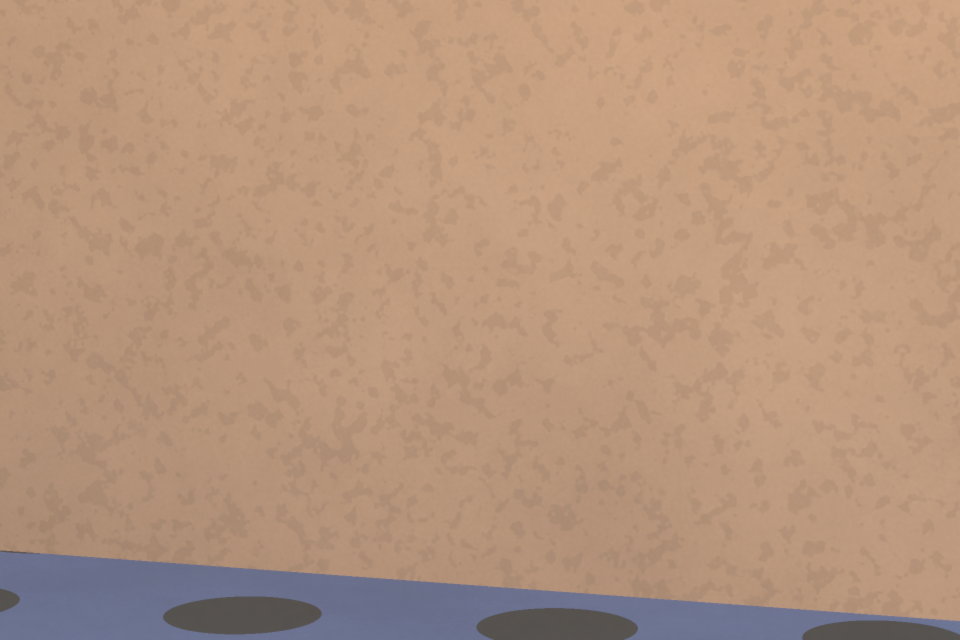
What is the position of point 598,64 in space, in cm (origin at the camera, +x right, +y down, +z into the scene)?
(2.1, -4.6, 42.5)

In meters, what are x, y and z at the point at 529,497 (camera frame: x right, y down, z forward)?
(0.009, 0.033, 0.438)

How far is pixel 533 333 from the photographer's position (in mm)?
434

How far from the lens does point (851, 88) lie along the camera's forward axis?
41.2cm

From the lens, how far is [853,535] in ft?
1.380

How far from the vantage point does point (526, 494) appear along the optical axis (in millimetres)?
438

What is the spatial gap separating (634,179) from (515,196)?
2.3 cm

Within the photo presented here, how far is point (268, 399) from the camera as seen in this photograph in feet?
1.483

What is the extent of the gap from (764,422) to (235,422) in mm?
103

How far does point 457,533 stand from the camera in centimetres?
44.3

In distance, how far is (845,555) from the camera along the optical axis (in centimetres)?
42.1

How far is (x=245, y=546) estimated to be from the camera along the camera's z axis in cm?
45.7

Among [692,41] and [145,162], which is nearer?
[692,41]

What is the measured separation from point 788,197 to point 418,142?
7.0 centimetres

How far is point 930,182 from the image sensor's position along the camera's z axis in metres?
0.409

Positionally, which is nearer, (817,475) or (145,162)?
(817,475)

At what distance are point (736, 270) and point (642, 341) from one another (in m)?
0.022

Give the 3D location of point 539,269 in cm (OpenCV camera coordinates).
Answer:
(1.1, -0.9, 43.3)

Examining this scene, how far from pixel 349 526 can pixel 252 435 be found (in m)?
0.026

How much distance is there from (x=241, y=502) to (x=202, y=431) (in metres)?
0.016
